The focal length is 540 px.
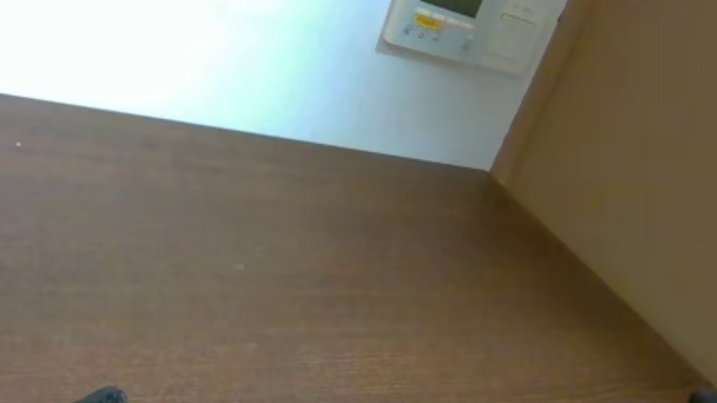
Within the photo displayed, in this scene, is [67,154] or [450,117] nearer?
[67,154]

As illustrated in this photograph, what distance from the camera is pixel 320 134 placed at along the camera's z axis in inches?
26.84

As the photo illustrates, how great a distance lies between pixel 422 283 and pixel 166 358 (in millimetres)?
232

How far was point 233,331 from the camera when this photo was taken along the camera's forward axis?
14.01 inches

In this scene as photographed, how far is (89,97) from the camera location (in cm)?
56.9

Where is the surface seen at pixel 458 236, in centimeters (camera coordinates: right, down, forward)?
(11.0, 3.8, 58.6)

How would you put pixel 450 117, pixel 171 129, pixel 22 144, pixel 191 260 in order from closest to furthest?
pixel 191 260 < pixel 22 144 < pixel 171 129 < pixel 450 117

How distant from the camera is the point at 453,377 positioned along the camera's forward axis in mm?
382

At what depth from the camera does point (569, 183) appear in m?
0.68

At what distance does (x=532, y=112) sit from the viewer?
752 millimetres

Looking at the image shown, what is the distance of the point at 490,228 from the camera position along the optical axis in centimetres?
63.1

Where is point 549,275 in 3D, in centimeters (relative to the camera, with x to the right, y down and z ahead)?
(20.7, 8.0, 57.2)

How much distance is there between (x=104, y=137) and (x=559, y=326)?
0.46 meters

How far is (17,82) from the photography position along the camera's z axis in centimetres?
54.1

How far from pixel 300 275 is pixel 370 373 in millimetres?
107

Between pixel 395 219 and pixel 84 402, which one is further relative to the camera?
pixel 395 219

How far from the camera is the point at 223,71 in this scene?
60.0 centimetres

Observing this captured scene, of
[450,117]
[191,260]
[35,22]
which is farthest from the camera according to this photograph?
[450,117]

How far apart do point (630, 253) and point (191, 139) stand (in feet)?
1.62

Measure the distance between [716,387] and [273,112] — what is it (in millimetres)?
544

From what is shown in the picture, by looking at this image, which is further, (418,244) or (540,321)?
(418,244)

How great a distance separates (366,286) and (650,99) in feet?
1.29

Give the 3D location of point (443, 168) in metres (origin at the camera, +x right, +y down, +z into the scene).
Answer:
(0.121, -0.047, 0.760)
